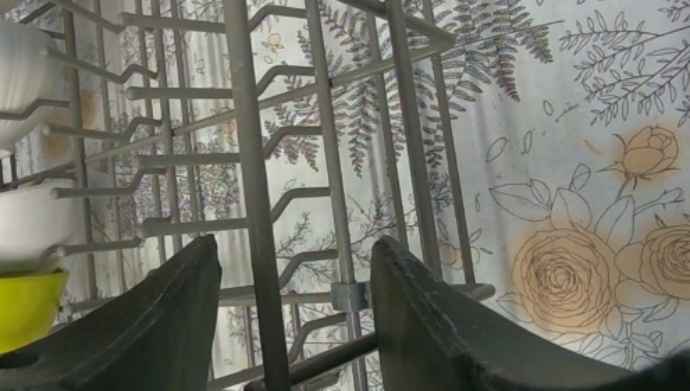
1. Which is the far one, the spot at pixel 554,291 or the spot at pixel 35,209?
the spot at pixel 35,209
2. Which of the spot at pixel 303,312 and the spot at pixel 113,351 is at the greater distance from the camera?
the spot at pixel 303,312
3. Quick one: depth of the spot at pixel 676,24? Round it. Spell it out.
nine inches
